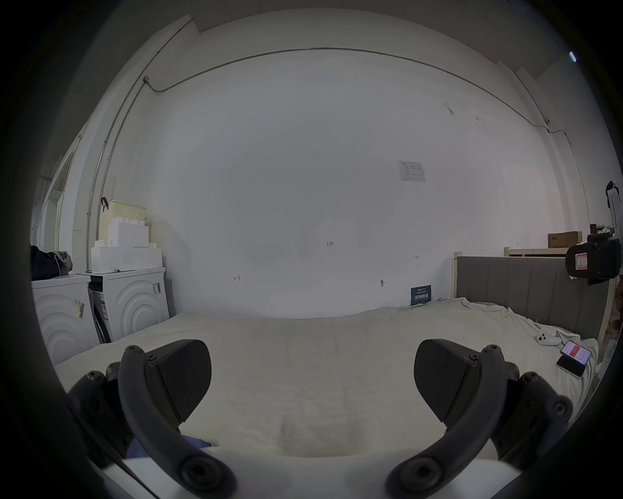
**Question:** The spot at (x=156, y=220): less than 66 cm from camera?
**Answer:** no

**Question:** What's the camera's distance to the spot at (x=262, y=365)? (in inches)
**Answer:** Around 22.1 in.

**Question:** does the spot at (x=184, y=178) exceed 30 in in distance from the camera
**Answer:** yes

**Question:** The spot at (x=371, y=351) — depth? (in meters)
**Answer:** 0.620 m or so.

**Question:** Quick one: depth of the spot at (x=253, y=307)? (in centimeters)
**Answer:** 117.7 cm or so.

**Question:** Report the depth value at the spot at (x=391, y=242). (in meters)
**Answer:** Approximately 1.170 m.

